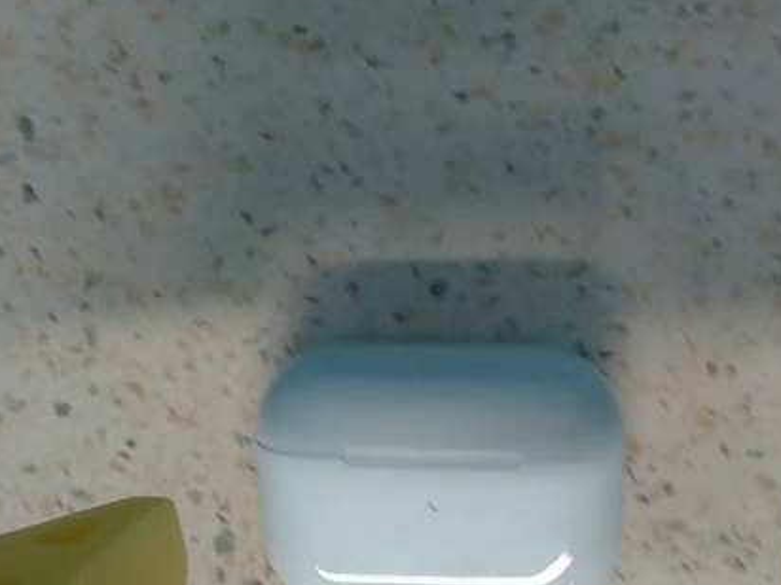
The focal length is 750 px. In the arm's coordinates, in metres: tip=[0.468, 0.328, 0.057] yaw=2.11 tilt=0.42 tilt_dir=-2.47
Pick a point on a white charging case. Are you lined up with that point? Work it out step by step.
White charging case: at (444, 476)
Where the gripper would land: (491, 481)
Error right in the image ≈ -0.007 m
Error up in the image ≈ 0.001 m
Image right, in the arm's axes = (cos(yaw), sin(yaw)) = (cos(2.11), sin(2.11)) = (-0.513, 0.858)
Image up, in the arm's axes = (-sin(yaw), cos(yaw)) = (-0.858, -0.513)
Move = error right × image right + error up × image up = -0.007 × (-0.513, 0.858) + 0.001 × (-0.858, -0.513) = (0.003, -0.007) m
New position = tip + move = (0.468, 0.328) + (0.003, -0.007) = (0.471, 0.321) m
Length of the move = √(0.003² + (-0.007)²) = 0.008 m
Lined up (within 0.02 m)? 0.008 < 0.02, so yes
